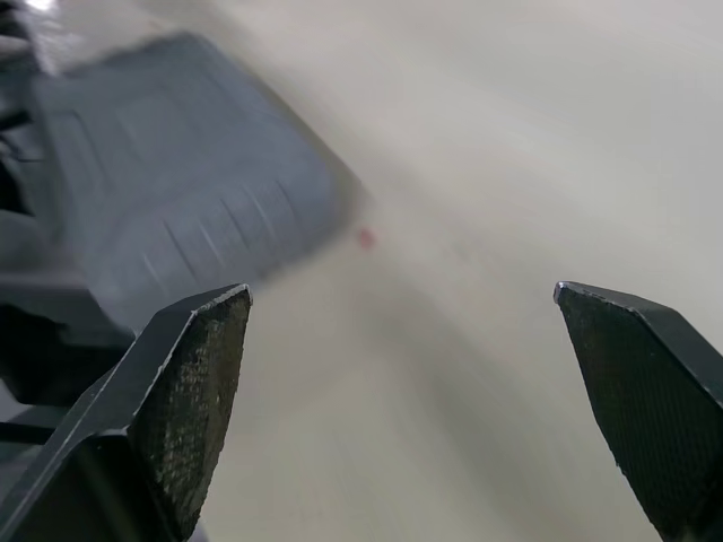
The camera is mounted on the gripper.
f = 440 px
Q1. what is distance of the point at (212, 393) to the camera
A1. Close to 75 millimeters.

Q2. Quick sanity check: the point at (191, 514) more than 40 millimeters out from the camera? True or false?
A2. True.

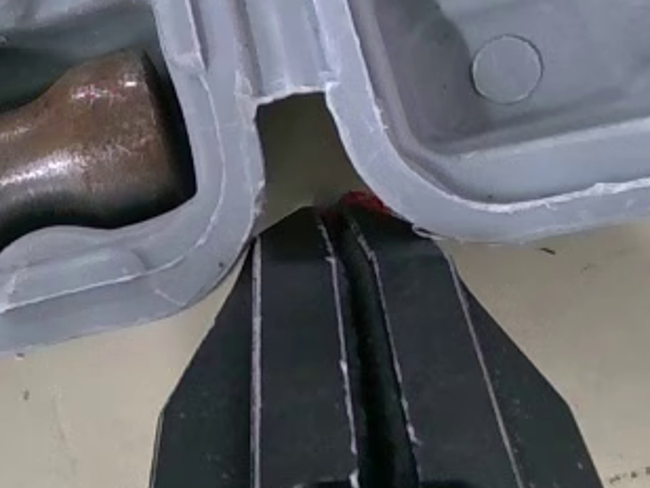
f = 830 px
Q3. what is distance of the point at (552, 465) to the camera
A3. Close to 63 millimeters.

Q4. Quick sanity check: the point at (634, 364) more than 200 millimeters out from the camera? True or false?
A4. False.

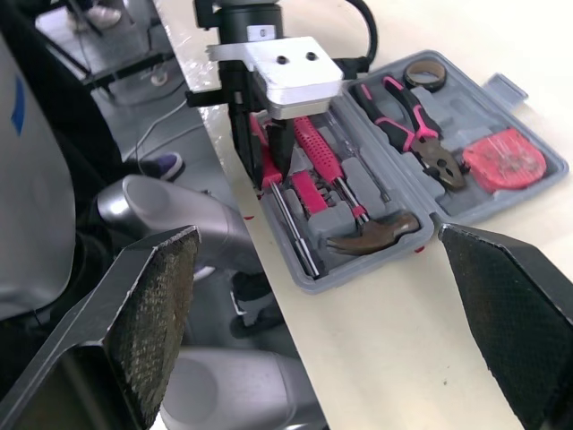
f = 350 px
Q5. what is distance of the point at (454, 133) to the camera
A5. Close to 330 millimeters.

Q6. Quick sanity check: the point at (257, 311) more than 1100 millimeters out from the camera? True or false?
A6. False.

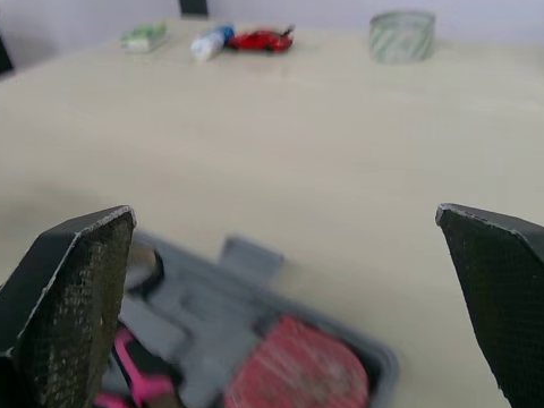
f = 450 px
Q7. what is distance of the point at (362, 364) to the camera
A7. Close to 211 millimeters.

Q8. Quick sanity check: the point at (271, 56) more than 1000 millimeters out from the camera? True or false?
A8. False.

